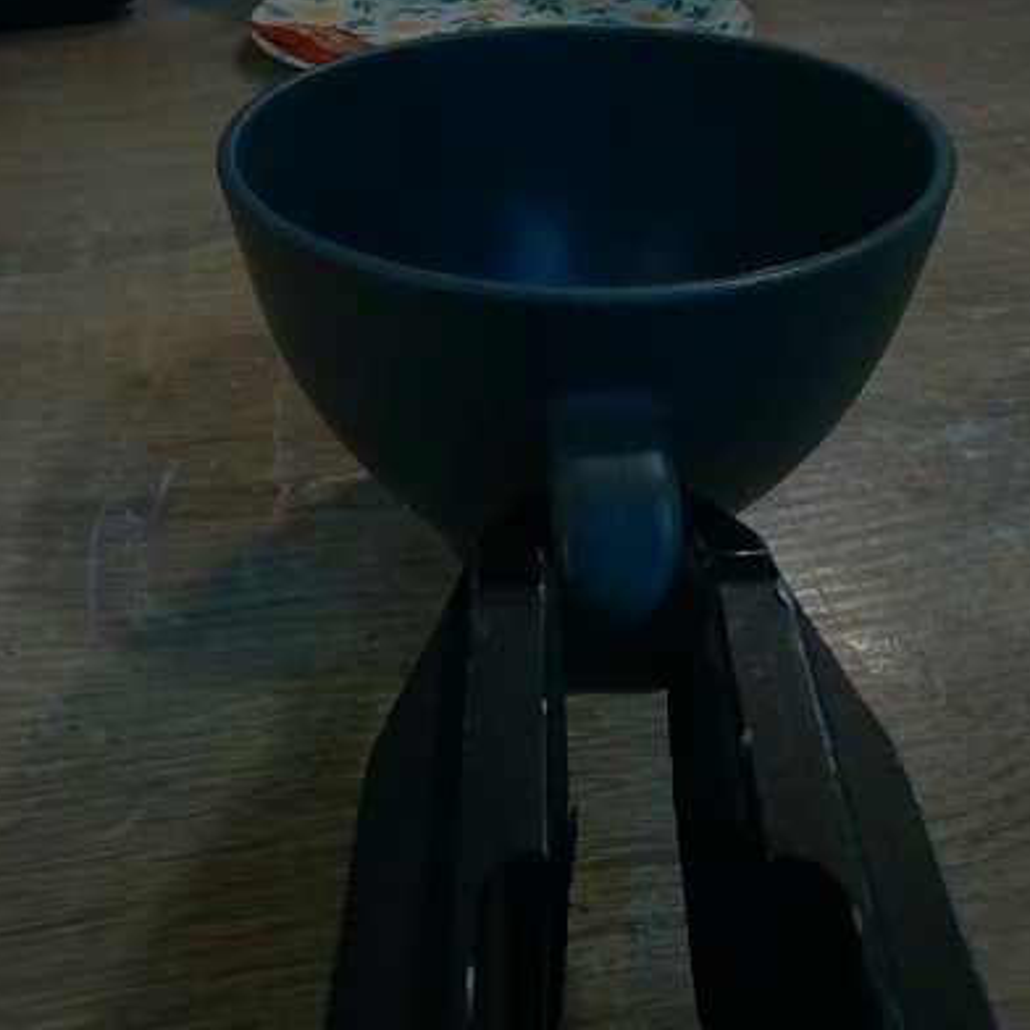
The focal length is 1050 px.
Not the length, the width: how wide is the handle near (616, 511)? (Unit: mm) 11
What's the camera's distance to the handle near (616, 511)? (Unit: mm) 92
